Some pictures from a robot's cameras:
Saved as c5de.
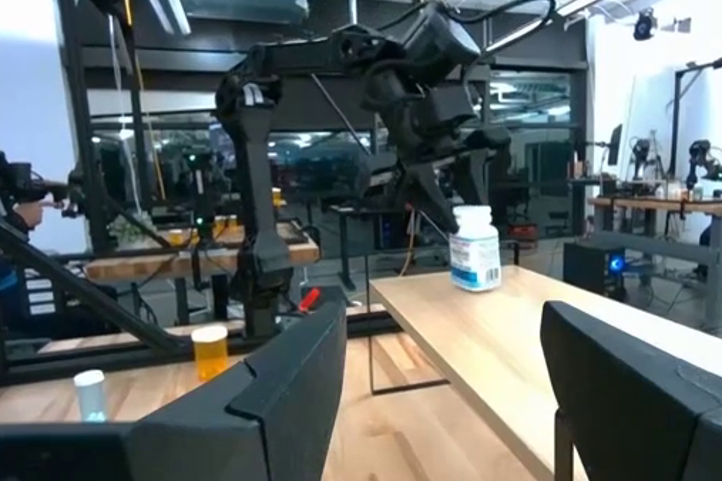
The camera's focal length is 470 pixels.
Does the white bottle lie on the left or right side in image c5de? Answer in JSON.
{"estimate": "right"}
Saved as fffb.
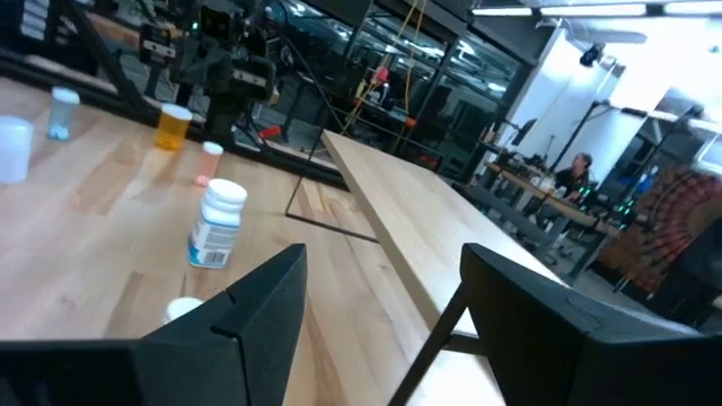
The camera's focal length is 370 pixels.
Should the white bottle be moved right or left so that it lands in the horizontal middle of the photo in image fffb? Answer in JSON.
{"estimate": "right"}
